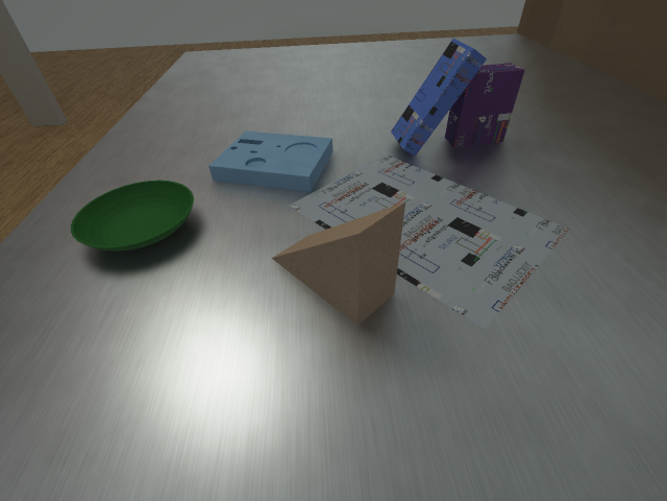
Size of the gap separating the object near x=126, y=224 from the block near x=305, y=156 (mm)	61
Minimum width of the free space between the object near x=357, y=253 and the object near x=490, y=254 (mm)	24
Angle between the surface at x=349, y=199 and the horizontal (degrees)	0
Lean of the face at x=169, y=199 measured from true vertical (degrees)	55
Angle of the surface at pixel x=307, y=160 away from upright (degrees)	86
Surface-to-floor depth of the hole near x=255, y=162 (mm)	6
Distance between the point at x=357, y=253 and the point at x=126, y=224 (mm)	352
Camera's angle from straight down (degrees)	48
